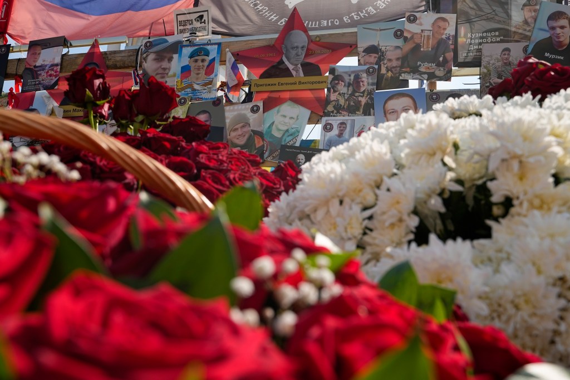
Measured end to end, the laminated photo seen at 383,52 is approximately 0.15m.
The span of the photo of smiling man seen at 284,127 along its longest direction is 0.14m.
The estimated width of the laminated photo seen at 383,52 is 0.10m.
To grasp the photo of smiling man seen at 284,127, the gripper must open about 0.09m.
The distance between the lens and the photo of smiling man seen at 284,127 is 1.80m.
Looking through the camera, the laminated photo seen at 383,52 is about 1.82m away.
